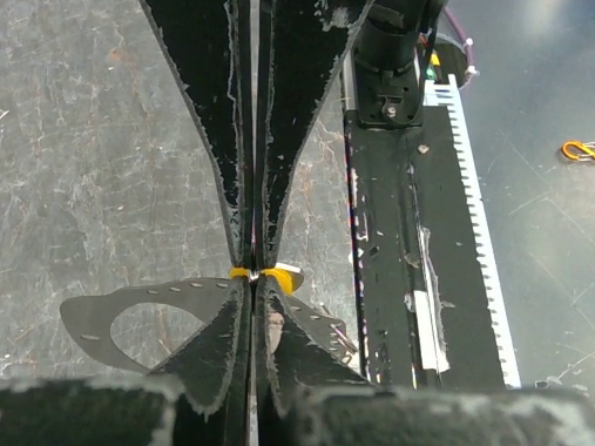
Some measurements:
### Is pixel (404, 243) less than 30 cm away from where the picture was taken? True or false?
False

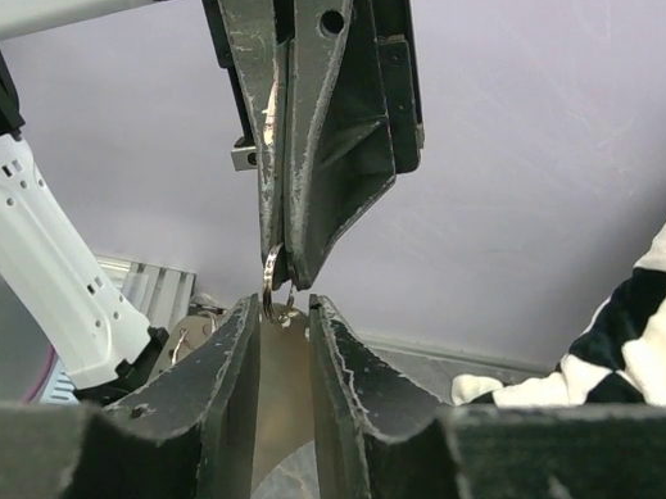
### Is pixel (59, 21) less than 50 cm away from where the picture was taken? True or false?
True

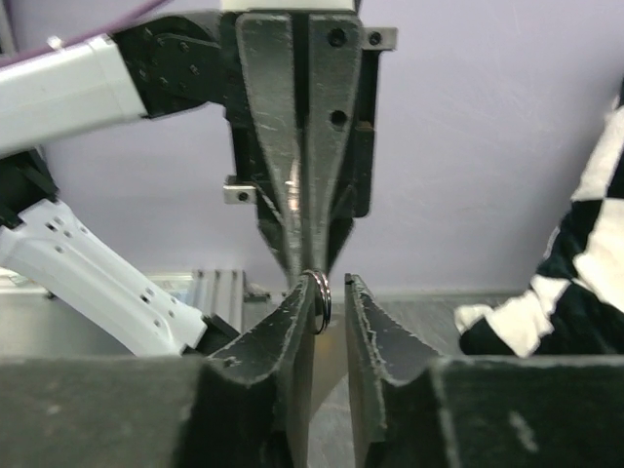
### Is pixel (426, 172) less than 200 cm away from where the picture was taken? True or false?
True

